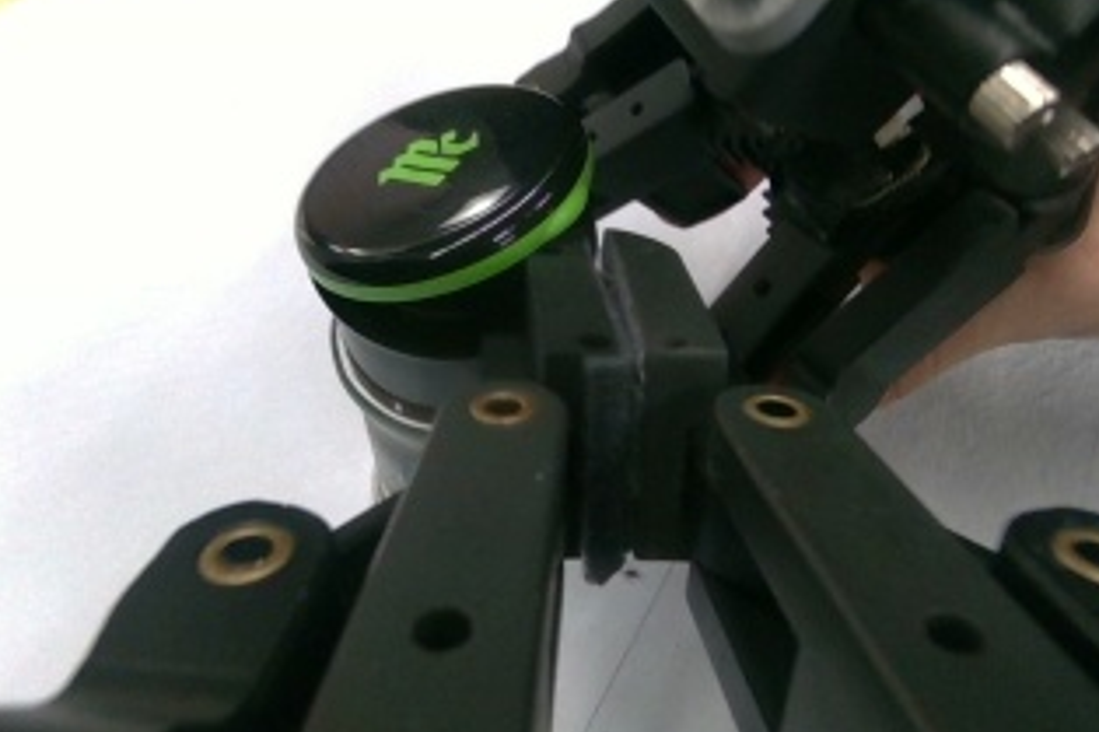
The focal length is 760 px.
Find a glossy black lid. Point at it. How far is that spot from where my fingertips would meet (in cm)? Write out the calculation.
Where the fingertips would meet: at (579, 335), depth ≈ 10.8 cm
Glossy black lid: at (449, 187), depth ≈ 10.7 cm
Ahead = object depth − fingertip depth = 10.7 − 10.8 = -0.1 cm
Right of the fingertips ≈ -1.8 cm
Down from the fingertips ≈ -2.1 cm
Distance = √(ahead² + right² + down²) = √((-0.1)² + (-1.8)² + (-2.1)²) = 2.8 cm
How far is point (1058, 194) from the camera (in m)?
0.100
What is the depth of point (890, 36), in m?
0.072
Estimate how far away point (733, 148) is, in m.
0.138
